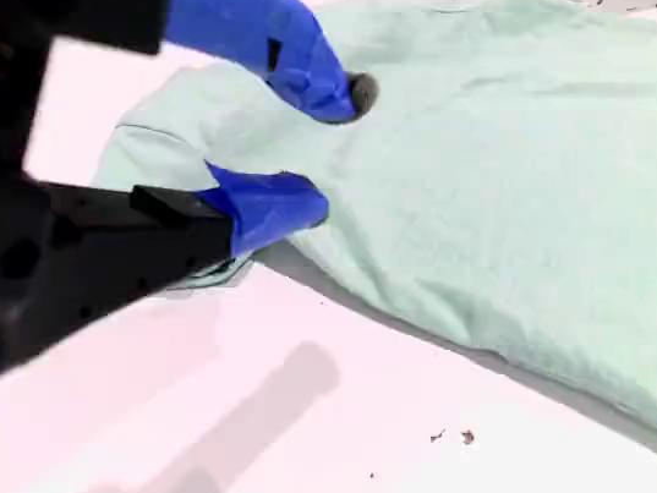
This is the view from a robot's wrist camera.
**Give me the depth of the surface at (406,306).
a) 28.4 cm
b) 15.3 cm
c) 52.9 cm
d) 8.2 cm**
b

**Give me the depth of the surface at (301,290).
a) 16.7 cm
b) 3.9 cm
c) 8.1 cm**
a

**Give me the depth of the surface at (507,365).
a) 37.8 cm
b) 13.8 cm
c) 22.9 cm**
b

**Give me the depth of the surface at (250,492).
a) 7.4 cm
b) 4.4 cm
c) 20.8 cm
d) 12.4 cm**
d

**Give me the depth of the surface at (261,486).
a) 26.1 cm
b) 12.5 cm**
b

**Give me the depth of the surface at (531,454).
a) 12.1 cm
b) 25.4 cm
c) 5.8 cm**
a

